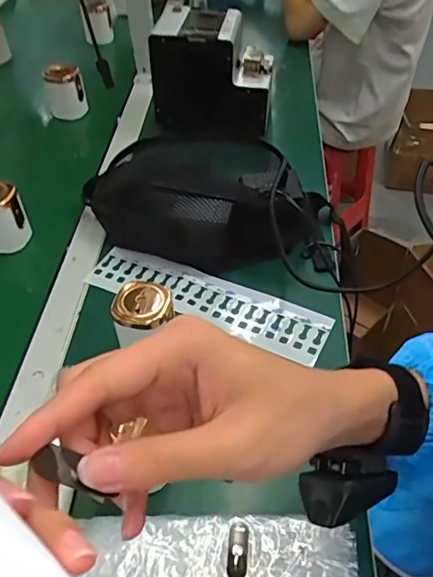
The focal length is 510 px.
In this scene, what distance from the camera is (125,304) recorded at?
49.8cm

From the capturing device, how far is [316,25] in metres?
1.198

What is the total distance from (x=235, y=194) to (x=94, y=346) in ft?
0.759

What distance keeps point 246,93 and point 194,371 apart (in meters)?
0.672

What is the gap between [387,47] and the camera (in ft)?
3.929

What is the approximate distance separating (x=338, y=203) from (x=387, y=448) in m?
1.693

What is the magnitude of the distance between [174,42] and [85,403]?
2.294 ft

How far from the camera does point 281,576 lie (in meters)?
0.366

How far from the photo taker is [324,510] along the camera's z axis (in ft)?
0.938

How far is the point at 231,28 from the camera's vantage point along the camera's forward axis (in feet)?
2.655

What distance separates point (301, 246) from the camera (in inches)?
25.95

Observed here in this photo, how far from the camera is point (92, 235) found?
0.686 metres

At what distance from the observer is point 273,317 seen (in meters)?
0.579

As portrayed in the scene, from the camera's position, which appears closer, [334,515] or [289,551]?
[334,515]

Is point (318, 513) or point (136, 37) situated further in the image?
point (136, 37)

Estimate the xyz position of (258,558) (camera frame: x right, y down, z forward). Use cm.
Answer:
(3.1, 20.1, 37.5)

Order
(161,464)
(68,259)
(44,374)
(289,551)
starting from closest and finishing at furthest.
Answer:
(161,464) < (289,551) < (44,374) < (68,259)

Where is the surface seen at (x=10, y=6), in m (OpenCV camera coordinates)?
(-0.585, -0.801, 1.520)

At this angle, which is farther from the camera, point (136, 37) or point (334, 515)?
point (136, 37)

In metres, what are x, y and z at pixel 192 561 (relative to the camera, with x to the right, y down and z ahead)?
(-0.018, 0.202, 0.375)

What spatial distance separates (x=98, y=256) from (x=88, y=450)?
460 millimetres

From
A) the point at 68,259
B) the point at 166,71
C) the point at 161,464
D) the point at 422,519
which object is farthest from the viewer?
the point at 166,71

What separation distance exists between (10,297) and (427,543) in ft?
2.014
